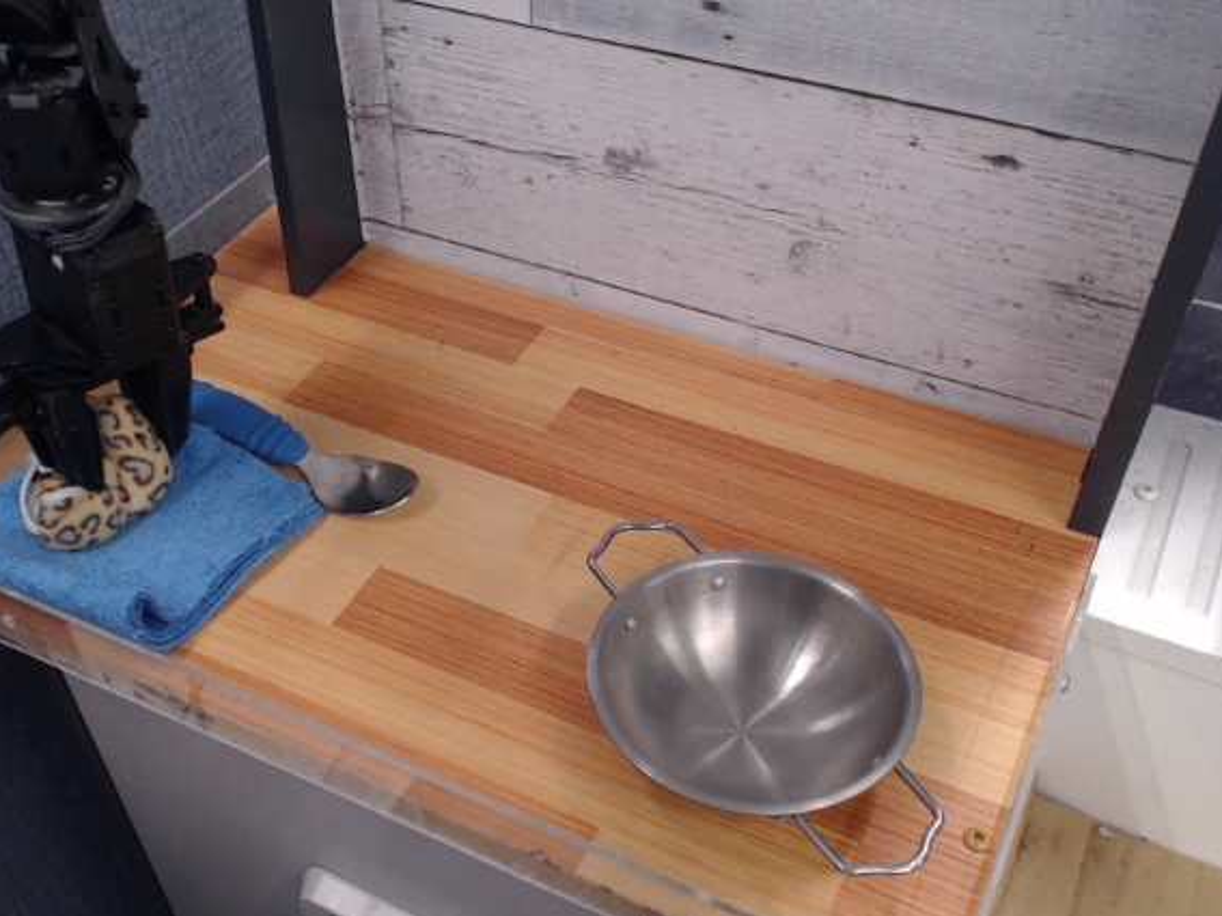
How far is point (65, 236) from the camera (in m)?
0.398
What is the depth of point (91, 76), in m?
0.381
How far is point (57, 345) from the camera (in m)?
0.428
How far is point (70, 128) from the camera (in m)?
0.390
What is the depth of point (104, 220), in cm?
40.5
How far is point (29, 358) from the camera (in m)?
0.422
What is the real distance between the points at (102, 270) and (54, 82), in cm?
5.7
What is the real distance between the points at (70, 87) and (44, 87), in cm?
0.7
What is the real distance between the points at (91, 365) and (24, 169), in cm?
6.3
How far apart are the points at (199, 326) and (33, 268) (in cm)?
7.0
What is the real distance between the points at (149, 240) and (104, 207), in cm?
1.8
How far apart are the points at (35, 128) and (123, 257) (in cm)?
4.4
